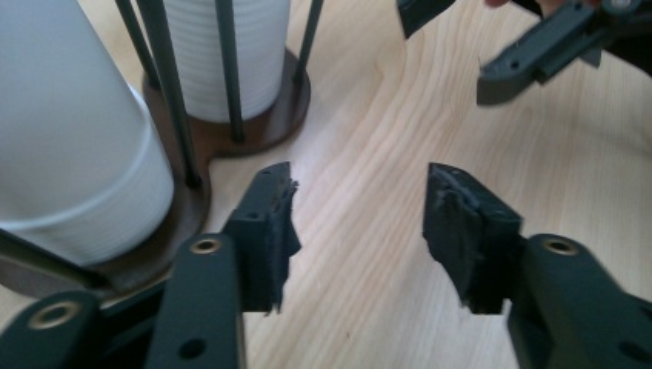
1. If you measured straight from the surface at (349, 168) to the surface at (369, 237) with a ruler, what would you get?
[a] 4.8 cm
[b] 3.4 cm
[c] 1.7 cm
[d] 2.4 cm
a
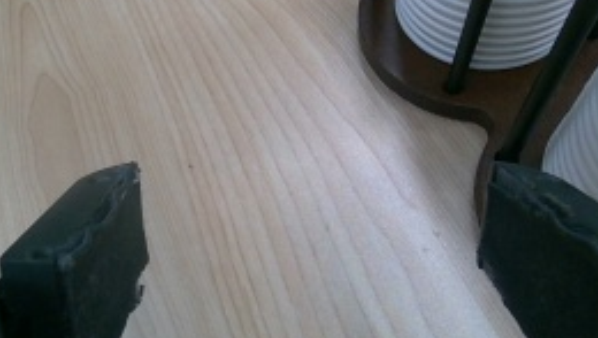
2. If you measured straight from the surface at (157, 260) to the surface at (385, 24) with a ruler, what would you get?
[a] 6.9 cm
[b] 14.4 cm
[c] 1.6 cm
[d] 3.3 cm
b
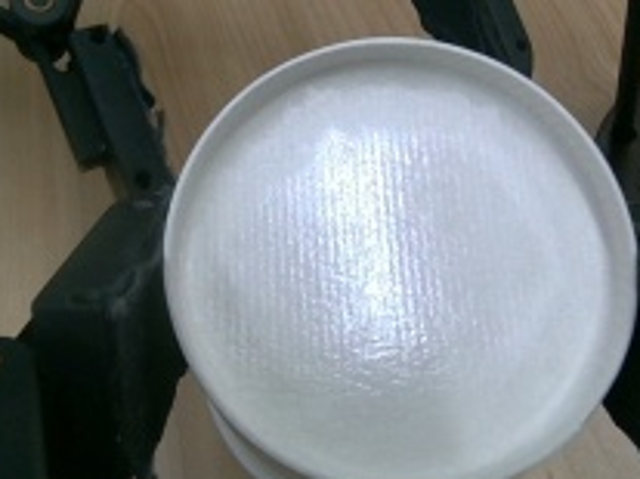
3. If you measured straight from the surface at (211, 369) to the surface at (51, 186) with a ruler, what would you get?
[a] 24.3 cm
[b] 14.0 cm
a
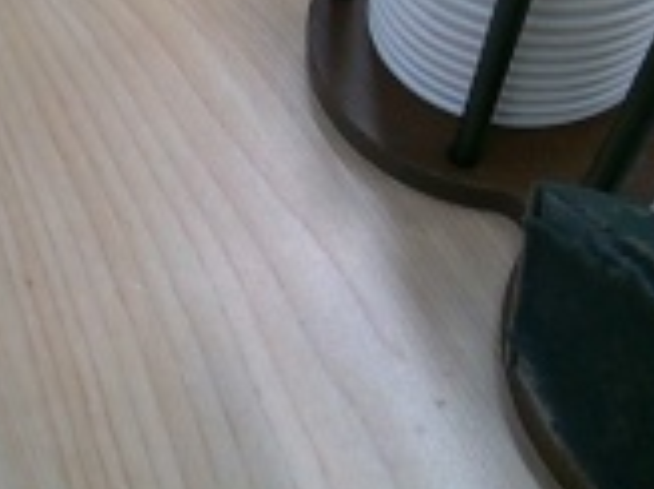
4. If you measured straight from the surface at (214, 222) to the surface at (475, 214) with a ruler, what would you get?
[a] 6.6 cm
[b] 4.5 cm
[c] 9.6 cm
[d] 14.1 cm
a
